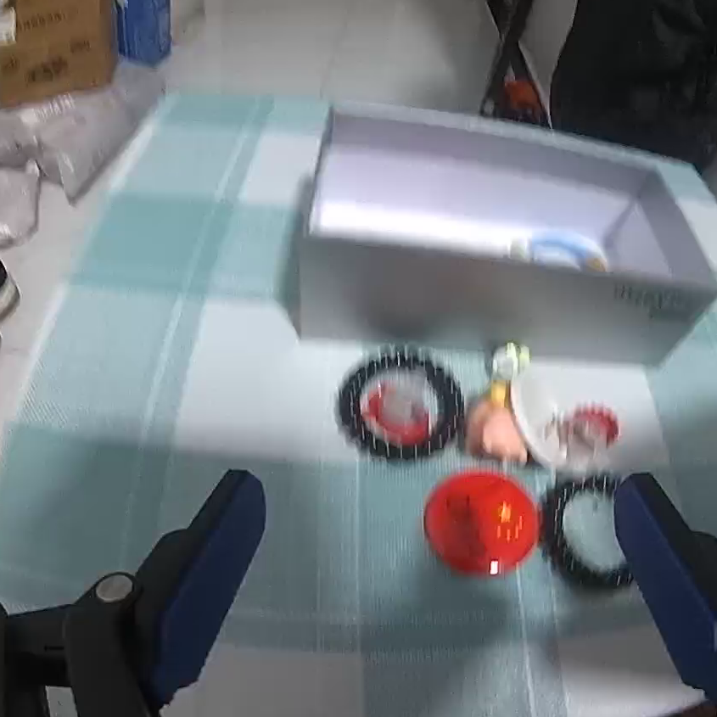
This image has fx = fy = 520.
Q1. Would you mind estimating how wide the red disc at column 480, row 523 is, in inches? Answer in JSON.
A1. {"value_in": 1.7}

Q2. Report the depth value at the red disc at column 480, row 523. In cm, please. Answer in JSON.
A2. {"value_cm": 18.6}

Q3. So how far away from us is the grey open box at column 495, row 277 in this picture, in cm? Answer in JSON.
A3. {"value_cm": 19.9}

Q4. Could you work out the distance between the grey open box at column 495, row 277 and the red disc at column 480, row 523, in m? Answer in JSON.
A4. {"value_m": 0.094}

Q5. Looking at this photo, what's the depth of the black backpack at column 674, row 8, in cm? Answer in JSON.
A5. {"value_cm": 41.5}

